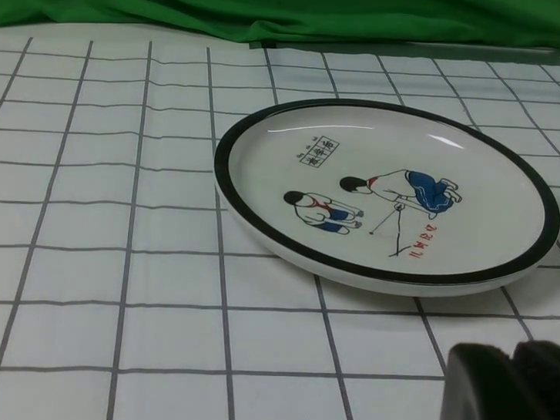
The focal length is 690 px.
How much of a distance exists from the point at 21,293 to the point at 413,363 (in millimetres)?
180

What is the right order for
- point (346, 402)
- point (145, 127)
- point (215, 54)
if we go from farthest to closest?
point (215, 54)
point (145, 127)
point (346, 402)

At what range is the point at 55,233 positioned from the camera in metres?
0.354

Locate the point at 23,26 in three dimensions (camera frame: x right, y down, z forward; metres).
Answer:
(-0.214, -0.153, 0.574)

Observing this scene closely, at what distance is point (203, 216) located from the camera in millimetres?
383

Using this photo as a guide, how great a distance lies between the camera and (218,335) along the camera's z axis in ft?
1.015

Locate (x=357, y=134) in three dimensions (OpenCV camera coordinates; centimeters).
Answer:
(5.1, -5.0, 46.5)

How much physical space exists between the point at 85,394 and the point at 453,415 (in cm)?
19.4

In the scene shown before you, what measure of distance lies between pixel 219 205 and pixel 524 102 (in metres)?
0.292

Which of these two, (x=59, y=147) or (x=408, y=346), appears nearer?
(x=408, y=346)

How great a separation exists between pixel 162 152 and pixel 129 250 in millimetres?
103

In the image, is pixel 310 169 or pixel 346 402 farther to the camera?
pixel 310 169

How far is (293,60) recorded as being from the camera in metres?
0.576

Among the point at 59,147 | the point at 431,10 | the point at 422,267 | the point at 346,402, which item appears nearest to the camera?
the point at 346,402

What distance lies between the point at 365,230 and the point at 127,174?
5.58 inches

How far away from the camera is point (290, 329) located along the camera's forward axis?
318 mm

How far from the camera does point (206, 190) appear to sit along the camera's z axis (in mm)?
404

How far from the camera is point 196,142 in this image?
0.451 m

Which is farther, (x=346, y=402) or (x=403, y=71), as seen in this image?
(x=403, y=71)

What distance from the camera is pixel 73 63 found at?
52.5 centimetres

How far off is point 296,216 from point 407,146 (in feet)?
0.380

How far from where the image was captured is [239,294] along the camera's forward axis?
333 millimetres

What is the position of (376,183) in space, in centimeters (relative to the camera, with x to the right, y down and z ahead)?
(5.8, -1.6, 42.2)
